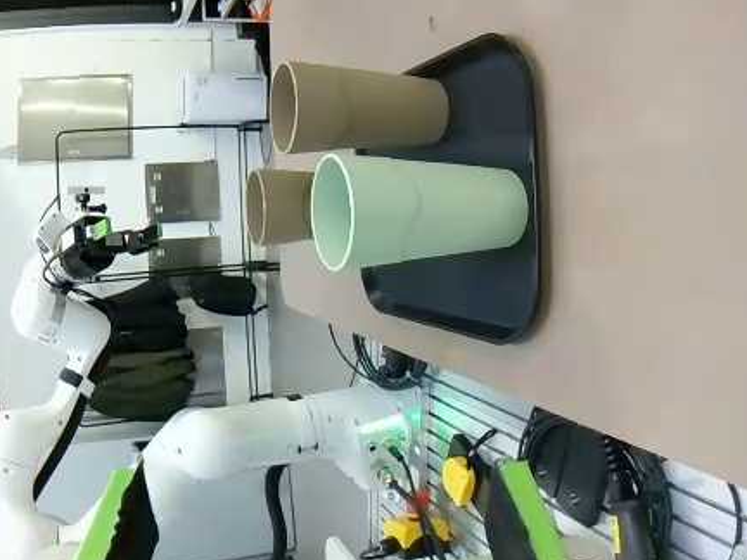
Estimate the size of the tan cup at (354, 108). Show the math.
Real span ≈ 17.1 cm
Opposite edges: (270, 108), (448, 108)
Apparent span = 448 - 270 = 178 px
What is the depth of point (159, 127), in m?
4.180
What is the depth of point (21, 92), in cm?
385.3
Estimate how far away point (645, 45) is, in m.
0.338
